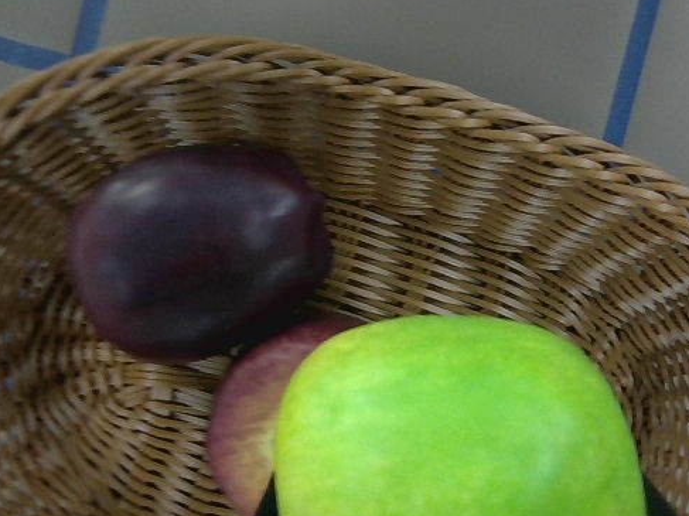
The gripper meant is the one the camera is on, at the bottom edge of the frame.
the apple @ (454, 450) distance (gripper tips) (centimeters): 4.9
